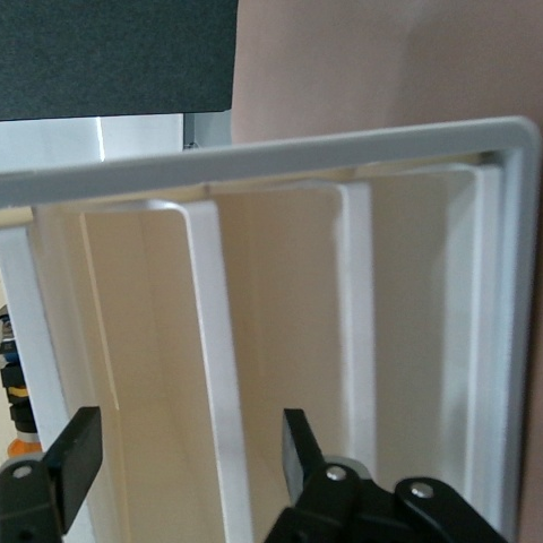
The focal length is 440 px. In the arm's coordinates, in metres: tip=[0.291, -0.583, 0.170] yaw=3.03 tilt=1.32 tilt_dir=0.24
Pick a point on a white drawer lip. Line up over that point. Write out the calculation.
White drawer lip: at (212, 373)
Going straight down, the gripper lands at: (240, 430)
Offset right in the image ≈ -0.011 m
Offset up in the image ≈ 0.021 m
Image right, in the arm's axes = (cos(yaw), sin(yaw)) = (cos(3.03), sin(3.03)) = (-0.994, 0.111)
Image up, in the arm's axes = (-sin(yaw), cos(yaw)) = (-0.111, -0.994)
Move = offset right · image right + offset up · image up = -0.011 · (-0.994, 0.111) + 0.021 · (-0.111, -0.994) = (0.009, -0.022) m
New position = tip + move = (0.291, -0.583) + (0.009, -0.022) = (0.300, -0.605) m
Distance to move = √(0.009² + (-0.022)²) = 0.024 m
Lined up before the move (within 0.02 m)? 0.024 ≥ 0.02, so no
